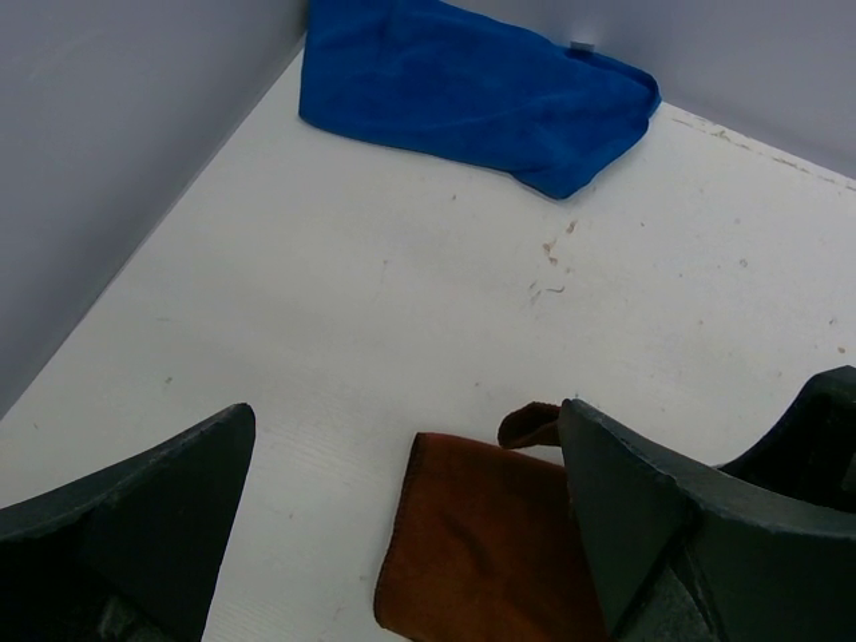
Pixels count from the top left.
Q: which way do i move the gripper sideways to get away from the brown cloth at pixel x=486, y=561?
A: Left.
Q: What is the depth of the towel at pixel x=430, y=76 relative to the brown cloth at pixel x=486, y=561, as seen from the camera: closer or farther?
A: Farther.
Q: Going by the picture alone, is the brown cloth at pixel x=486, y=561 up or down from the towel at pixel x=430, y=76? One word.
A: Down.
